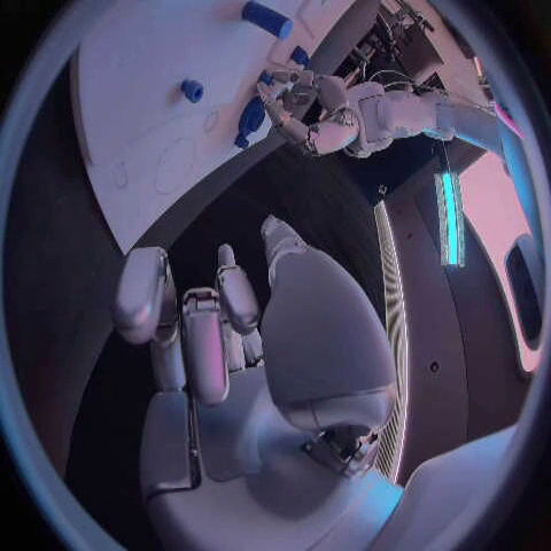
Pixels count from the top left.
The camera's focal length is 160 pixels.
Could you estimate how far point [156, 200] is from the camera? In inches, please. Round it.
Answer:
6 in
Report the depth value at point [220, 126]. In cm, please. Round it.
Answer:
17 cm
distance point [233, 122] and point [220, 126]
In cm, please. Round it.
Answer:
3 cm
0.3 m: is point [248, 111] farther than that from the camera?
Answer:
no
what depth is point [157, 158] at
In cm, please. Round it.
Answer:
11 cm
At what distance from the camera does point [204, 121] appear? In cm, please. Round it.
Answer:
13 cm
